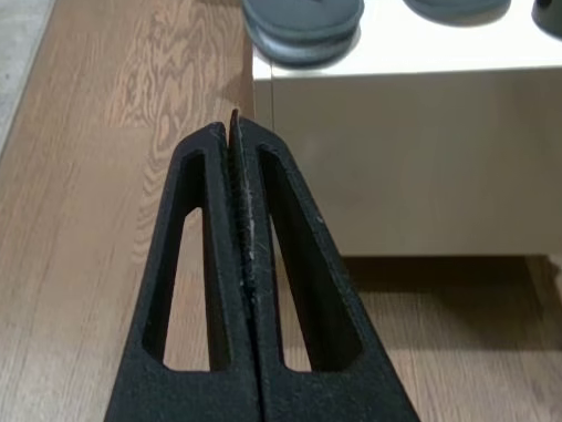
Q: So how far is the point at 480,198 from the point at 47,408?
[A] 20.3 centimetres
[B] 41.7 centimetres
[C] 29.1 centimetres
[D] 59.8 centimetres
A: [D]
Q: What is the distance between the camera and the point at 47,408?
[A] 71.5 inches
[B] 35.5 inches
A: [B]
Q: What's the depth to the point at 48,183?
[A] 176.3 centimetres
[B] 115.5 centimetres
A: [B]
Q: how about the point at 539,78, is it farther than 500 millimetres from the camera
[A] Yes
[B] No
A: [A]
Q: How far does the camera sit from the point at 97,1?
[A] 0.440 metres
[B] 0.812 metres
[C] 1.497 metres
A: [C]
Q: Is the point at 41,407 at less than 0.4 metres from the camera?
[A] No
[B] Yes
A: [A]
